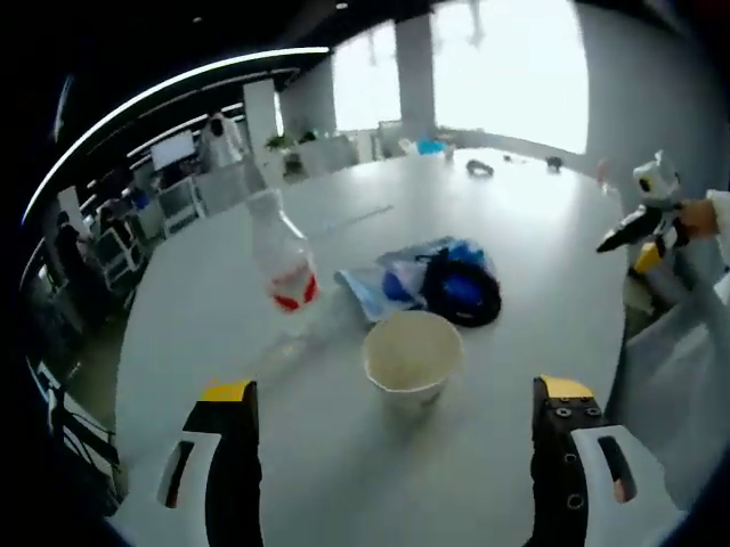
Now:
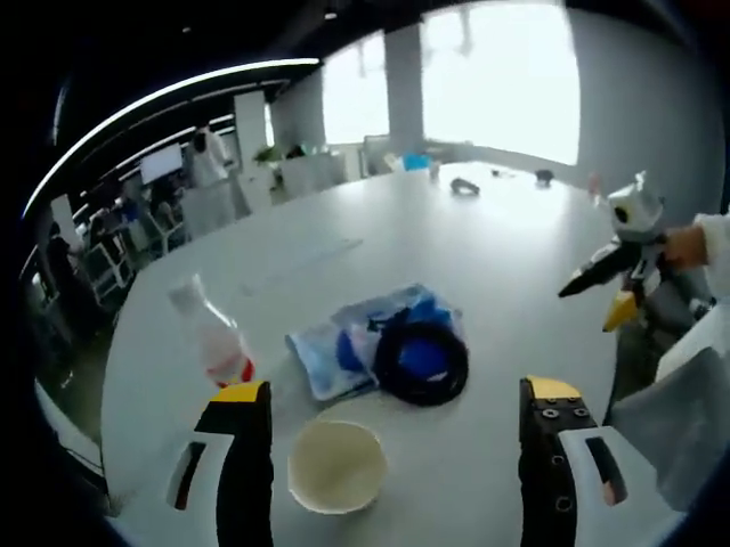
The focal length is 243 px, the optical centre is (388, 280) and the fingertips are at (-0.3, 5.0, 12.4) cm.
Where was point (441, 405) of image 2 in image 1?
[482, 326]
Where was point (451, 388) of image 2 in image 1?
[489, 313]
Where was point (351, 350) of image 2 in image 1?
[399, 283]
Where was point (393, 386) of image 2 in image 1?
[440, 309]
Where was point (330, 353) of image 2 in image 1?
[377, 289]
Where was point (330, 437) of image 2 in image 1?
[406, 323]
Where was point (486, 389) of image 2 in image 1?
[517, 320]
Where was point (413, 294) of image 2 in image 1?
[446, 243]
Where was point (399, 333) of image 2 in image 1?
[442, 268]
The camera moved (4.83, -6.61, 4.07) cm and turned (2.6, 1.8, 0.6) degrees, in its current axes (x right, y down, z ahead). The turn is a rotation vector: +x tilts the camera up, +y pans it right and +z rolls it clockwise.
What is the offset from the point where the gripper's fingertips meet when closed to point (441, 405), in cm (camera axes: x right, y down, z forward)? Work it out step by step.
Match in image 1: (482, 326)
Lens distortion: too large to triangulate
Depth by eye: about 23.4 cm
Right of the camera: about 5.8 cm
Down from the camera: about 13.5 cm
From the fingertips = (right, down, depth) - fingertips = (5.8, 13.5, 23.4) - (-0.3, 5.0, 12.4) = (6.1, 8.5, 11.0) cm
Between the fingers? no
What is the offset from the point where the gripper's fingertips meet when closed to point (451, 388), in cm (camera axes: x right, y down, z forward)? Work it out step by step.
Match in image 1: (489, 313)
Lens distortion: too large to triangulate
Depth by eye: about 24.4 cm
Right of the camera: about 7.0 cm
Down from the camera: about 11.9 cm
From the fingertips = (right, down, depth) - fingertips = (7.0, 11.9, 24.4) - (-0.3, 5.0, 12.4) = (7.3, 6.9, 12.0) cm
Between the fingers? no
